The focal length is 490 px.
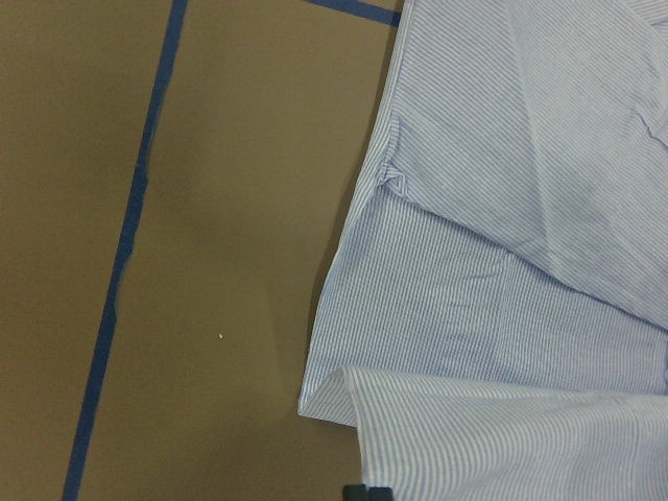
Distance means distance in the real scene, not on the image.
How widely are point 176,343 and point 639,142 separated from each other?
0.35 metres

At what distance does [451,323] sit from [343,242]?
0.09 metres

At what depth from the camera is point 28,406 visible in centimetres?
31.4

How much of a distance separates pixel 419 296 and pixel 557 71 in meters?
0.19

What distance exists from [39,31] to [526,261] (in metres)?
0.36

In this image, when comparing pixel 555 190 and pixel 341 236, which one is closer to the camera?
pixel 341 236

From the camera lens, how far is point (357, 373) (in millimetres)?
248

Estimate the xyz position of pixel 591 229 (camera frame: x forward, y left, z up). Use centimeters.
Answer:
(34.9, -18.5, 1.7)

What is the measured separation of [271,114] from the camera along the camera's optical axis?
325 mm

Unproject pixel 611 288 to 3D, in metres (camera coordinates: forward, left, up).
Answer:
(0.351, -0.200, -0.026)

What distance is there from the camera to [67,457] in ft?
1.04

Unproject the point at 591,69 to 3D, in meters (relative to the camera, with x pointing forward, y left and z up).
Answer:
(0.343, -0.182, 0.131)

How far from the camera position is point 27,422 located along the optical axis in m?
0.31

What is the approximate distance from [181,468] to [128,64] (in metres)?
0.27

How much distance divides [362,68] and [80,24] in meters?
0.18

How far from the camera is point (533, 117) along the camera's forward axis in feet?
1.12

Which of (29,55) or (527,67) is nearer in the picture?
(29,55)

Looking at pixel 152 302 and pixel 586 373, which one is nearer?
pixel 152 302

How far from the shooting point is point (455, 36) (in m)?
0.33

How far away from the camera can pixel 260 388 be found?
0.33 m

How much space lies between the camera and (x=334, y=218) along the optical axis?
0.33m
